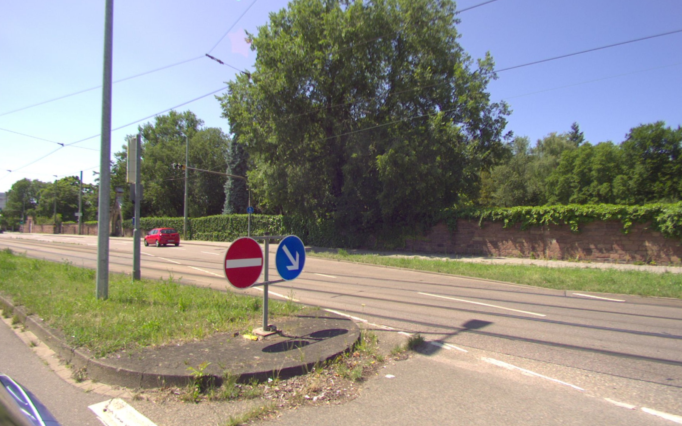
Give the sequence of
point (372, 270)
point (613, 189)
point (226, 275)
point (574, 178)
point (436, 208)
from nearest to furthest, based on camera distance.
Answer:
point (226, 275)
point (372, 270)
point (436, 208)
point (613, 189)
point (574, 178)

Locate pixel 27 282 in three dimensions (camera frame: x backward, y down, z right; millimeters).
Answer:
(-8392, 1537, -7147)

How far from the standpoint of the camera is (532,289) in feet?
32.4

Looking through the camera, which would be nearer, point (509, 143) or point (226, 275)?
point (226, 275)

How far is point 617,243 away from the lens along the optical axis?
16.2 m

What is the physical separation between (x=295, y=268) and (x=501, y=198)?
60.3m

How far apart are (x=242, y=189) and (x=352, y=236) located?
16417 millimetres

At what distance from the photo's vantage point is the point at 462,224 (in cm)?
2051

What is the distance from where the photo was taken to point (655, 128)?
51.7m

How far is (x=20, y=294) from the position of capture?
6.97 meters

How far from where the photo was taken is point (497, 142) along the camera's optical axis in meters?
22.6

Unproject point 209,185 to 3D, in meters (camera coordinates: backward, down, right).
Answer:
(-48.63, -3.45, -17.10)

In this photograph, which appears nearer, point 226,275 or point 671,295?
point 671,295

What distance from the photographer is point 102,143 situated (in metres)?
6.12

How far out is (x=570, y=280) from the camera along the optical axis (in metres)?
10.6

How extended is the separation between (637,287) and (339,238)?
57.7 ft

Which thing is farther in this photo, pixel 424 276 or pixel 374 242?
pixel 374 242

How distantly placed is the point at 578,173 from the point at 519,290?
172ft

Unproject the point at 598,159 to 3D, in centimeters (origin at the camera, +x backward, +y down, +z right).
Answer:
(-5249, -708, 3501)

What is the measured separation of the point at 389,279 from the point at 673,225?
11790 mm

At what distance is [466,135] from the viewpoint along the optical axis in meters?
22.2

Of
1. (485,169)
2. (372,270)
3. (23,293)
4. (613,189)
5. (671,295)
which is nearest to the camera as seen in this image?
(23,293)

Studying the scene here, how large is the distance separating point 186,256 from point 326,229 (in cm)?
930
